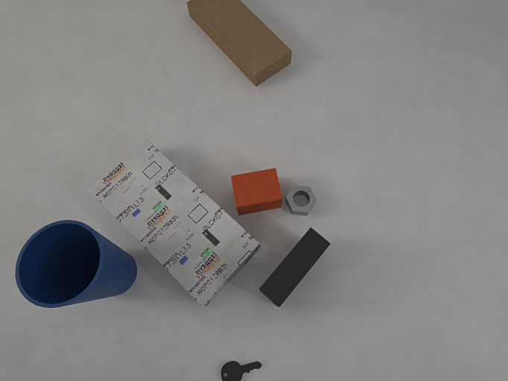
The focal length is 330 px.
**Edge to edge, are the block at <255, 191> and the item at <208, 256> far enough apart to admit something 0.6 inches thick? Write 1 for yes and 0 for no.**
0

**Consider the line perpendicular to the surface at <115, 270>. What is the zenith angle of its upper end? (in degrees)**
84 degrees

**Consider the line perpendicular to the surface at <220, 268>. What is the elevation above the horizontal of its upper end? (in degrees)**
90 degrees

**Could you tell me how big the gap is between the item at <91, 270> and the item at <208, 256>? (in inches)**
0.7 inches

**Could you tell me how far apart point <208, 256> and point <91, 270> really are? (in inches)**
5.4 inches

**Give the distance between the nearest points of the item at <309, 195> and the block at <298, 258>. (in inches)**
1.1 inches

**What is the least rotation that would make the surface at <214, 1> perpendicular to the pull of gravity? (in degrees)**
0 degrees

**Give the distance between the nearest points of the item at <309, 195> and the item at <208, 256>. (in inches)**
2.2 inches

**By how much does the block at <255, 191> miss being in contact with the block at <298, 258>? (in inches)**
1.8 inches

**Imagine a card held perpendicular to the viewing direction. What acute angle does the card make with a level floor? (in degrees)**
19 degrees

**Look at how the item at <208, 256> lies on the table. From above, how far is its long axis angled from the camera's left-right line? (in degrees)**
43 degrees

